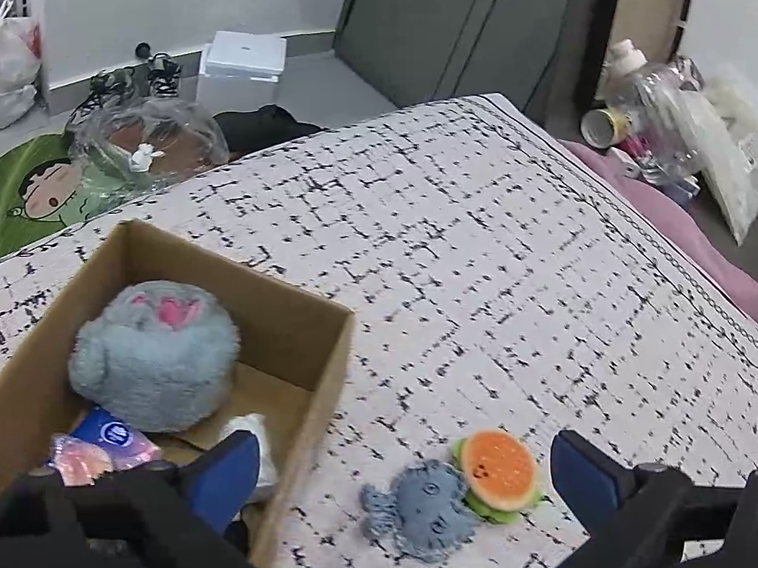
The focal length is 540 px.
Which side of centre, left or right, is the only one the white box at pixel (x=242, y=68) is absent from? Right
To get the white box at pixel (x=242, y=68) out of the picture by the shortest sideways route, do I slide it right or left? Left
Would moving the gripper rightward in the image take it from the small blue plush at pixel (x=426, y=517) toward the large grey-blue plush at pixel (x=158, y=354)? No
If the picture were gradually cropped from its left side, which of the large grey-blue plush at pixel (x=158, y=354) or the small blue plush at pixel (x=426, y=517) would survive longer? The small blue plush
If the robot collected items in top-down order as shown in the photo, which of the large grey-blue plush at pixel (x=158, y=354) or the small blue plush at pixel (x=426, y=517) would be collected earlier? The large grey-blue plush
